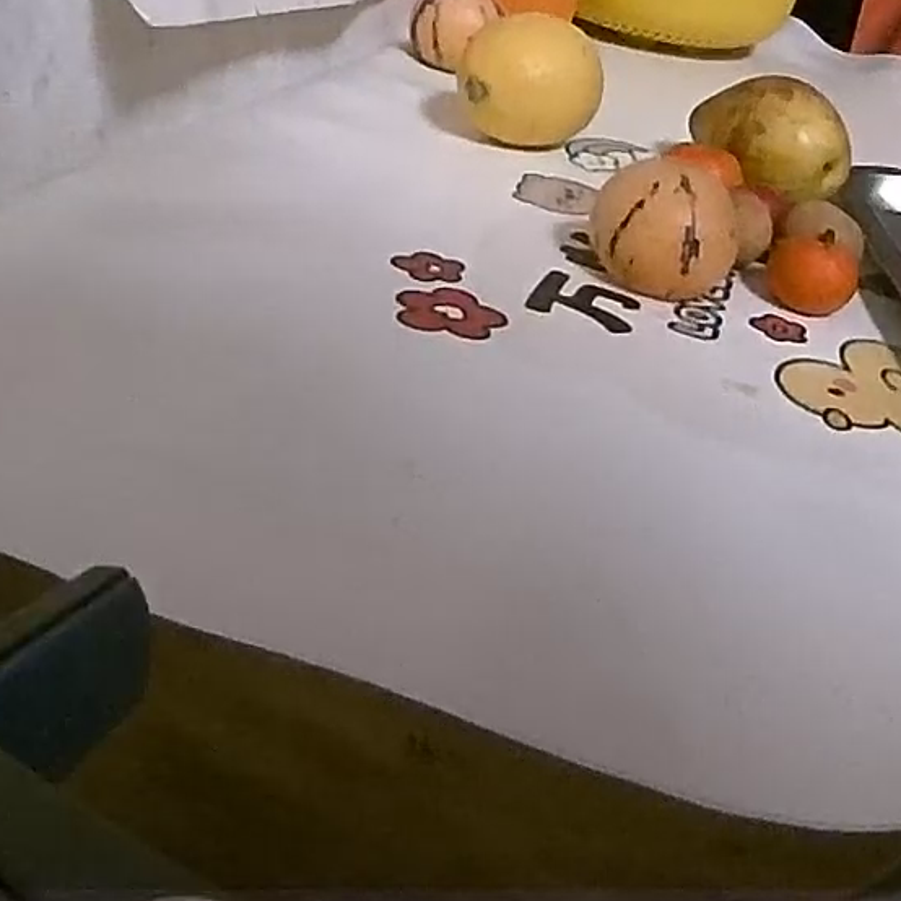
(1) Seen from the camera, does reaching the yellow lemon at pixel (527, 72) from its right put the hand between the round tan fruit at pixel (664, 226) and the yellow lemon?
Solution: yes
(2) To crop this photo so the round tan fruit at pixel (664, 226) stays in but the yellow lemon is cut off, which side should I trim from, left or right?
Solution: left
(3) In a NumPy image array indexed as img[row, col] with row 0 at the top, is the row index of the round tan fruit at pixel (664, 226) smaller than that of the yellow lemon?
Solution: no
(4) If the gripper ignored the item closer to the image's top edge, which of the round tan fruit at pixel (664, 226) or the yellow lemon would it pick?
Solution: the round tan fruit
